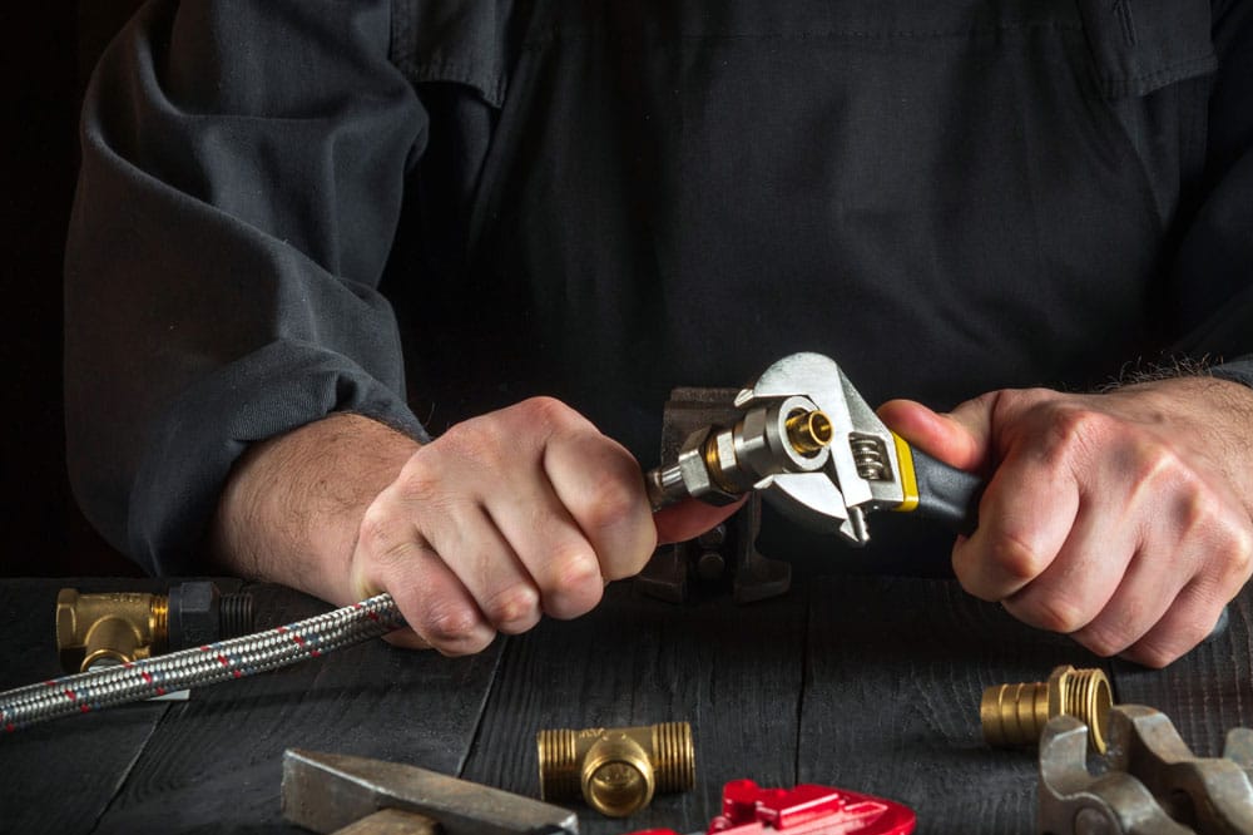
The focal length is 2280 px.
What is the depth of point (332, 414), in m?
0.911
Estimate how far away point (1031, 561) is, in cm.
78.5
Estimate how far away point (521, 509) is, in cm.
78.1
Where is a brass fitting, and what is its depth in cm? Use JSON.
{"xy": [144, 623], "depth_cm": 81.9}
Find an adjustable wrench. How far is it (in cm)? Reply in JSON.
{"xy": [815, 458], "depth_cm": 72.2}
